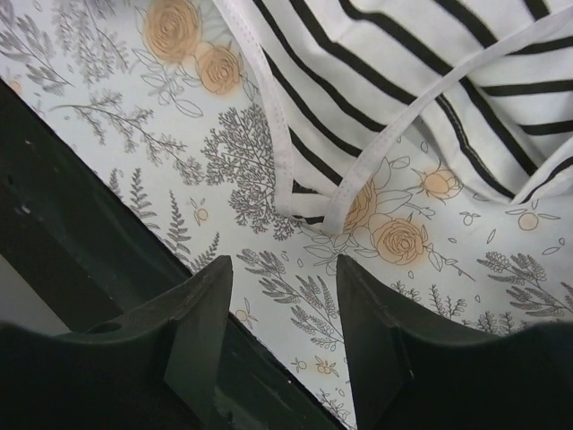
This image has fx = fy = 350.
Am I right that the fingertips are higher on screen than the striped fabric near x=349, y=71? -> No.
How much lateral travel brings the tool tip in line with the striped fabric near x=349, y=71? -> Right: 3 centimeters.
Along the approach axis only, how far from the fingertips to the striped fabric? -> Approximately 6 centimeters.
